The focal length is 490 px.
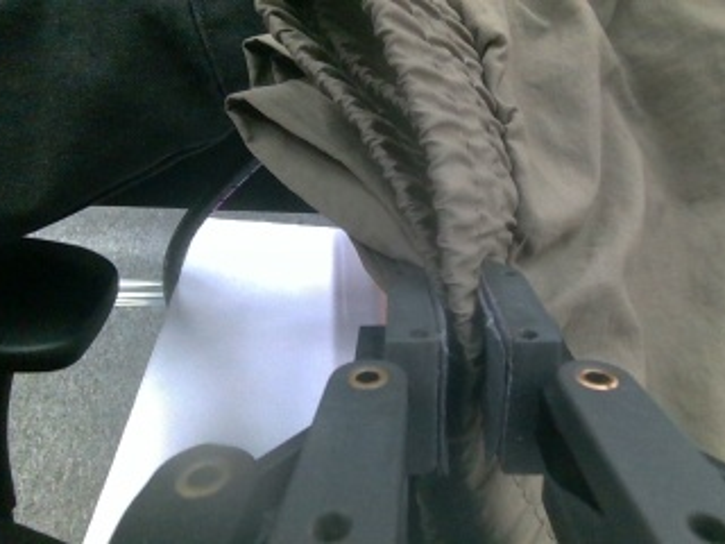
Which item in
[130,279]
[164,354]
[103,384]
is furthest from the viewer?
[130,279]

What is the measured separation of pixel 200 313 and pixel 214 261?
49mm

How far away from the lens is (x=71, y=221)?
58.27 inches

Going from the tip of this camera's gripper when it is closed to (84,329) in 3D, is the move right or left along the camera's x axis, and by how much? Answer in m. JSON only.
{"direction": "left", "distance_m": 0.166}

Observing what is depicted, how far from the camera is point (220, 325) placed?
311mm

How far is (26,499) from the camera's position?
894 mm

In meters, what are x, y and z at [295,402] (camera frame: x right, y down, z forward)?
(-0.036, 0.071, 0.273)

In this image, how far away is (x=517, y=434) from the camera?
78mm

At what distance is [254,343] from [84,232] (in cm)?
135.0

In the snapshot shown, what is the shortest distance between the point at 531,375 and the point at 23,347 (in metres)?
0.26

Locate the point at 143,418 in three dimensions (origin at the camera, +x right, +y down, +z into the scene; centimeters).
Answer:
(-10.9, 7.3, 25.7)

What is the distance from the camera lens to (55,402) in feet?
3.38

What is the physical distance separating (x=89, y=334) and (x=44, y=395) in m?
0.93

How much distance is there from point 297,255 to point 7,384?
19.5 centimetres

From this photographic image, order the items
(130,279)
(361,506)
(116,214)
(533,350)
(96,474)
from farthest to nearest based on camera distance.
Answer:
(116,214), (130,279), (96,474), (533,350), (361,506)

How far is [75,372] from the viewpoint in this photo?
108.4 centimetres

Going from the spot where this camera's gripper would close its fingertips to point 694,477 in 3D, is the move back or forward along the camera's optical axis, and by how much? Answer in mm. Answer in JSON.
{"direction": "back", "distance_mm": 61}

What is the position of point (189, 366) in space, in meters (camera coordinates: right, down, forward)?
(-0.096, 0.053, 0.285)

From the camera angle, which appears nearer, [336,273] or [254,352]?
[254,352]

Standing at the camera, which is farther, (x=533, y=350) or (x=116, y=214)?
(x=116, y=214)

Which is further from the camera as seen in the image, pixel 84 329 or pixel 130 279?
pixel 130 279

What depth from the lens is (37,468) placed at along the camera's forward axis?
930 millimetres

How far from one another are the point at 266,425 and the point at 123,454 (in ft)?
0.21

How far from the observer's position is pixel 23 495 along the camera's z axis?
89.9 centimetres

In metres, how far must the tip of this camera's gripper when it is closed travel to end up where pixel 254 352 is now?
0.21

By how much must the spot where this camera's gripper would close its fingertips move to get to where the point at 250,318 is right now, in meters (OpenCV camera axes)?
(-0.089, 0.023, 0.207)

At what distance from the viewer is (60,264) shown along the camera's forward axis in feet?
0.99
